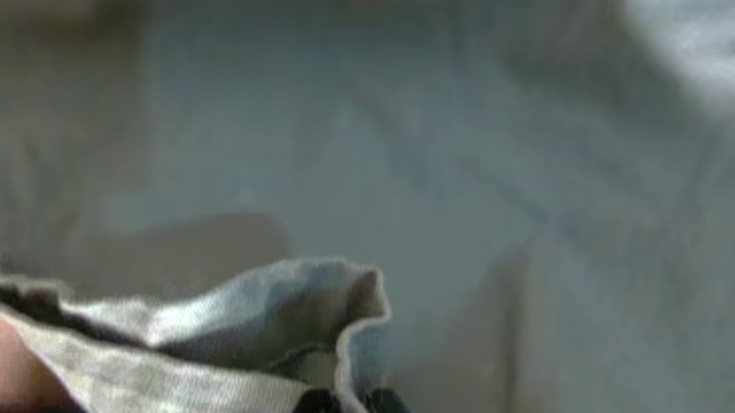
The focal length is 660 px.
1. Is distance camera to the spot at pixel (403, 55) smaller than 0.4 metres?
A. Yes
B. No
A
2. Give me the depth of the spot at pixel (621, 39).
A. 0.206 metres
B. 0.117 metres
A
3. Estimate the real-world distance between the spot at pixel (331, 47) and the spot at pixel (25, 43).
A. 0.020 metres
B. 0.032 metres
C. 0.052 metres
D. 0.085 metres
D
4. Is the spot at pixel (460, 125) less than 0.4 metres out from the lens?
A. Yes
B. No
A
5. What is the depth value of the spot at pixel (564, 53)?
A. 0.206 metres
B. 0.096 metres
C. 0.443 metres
A
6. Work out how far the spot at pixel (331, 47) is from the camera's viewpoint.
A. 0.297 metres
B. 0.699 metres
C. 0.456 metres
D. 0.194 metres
D
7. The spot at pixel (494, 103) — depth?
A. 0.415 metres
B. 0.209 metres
B
